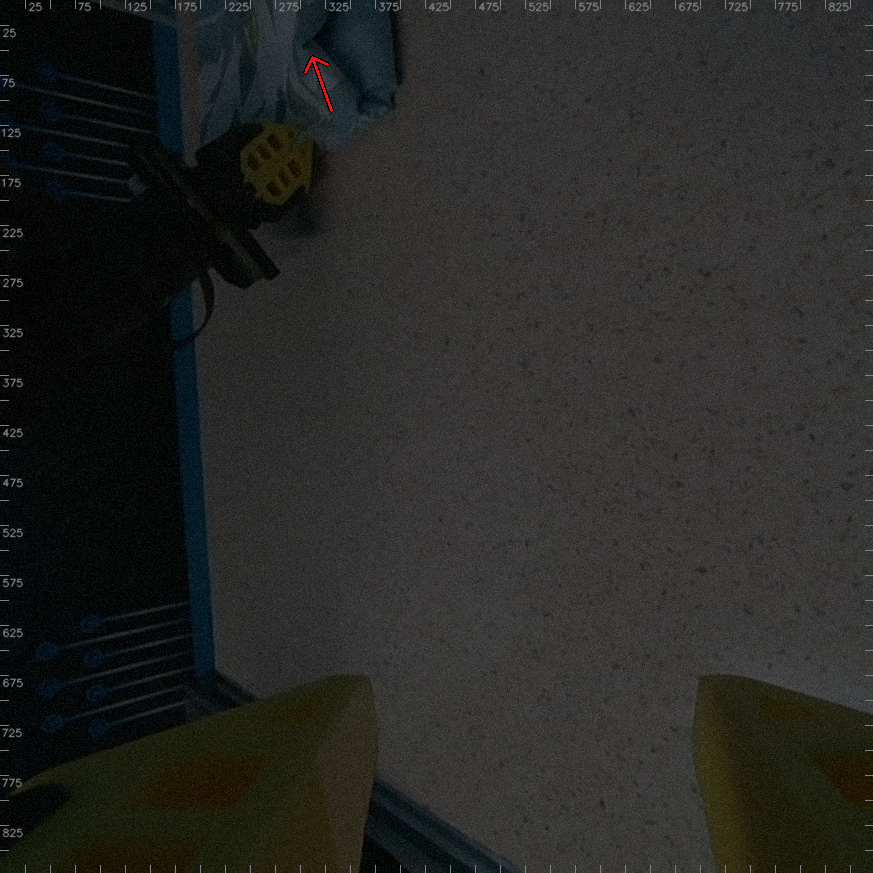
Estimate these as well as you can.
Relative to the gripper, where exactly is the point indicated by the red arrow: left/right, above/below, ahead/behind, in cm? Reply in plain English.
My fingers reach the point indicated by the red arrow once I move 12.5 centimeters to the left, 9.2 centimeters up and 39.6 centimeters forward.
